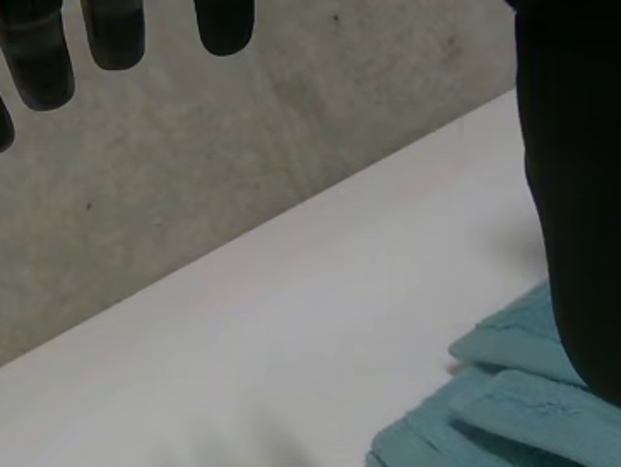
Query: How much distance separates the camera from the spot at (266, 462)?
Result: 321 millimeters
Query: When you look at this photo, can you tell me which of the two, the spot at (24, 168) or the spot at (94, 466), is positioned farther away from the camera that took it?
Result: The spot at (24, 168)
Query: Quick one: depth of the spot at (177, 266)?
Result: 686 millimeters
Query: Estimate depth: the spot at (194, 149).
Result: 677 millimeters
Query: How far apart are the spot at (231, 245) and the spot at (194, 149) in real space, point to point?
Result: 103 millimeters
